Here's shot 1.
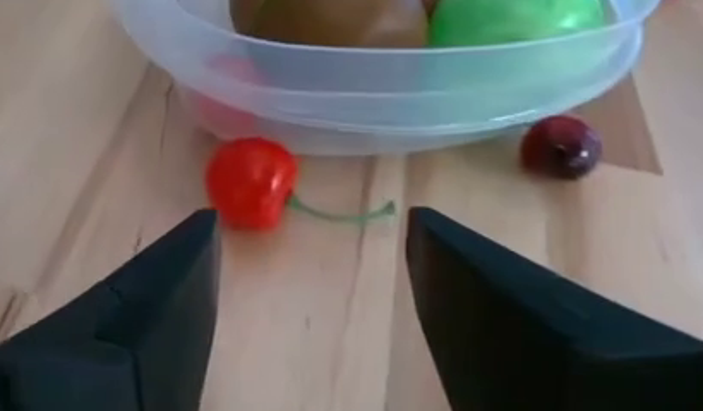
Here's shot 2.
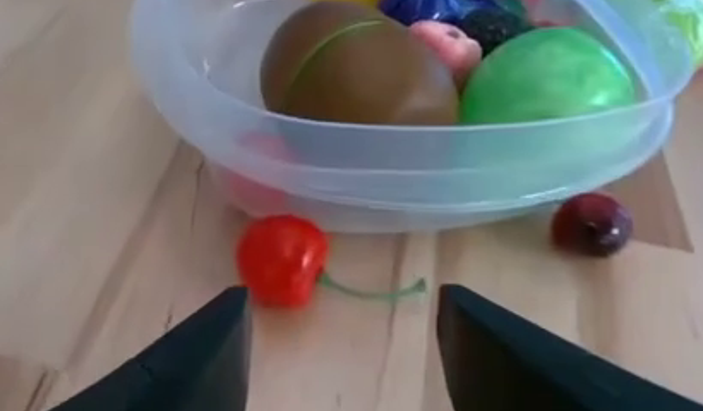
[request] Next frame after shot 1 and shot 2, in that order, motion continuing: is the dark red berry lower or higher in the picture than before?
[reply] lower
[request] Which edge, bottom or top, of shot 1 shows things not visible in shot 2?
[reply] bottom
